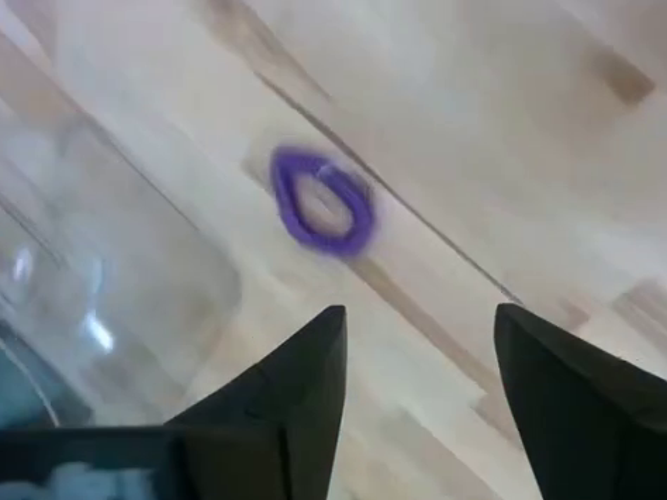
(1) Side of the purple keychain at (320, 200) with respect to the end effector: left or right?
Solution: left
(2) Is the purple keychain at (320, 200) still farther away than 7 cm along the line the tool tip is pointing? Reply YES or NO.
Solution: YES
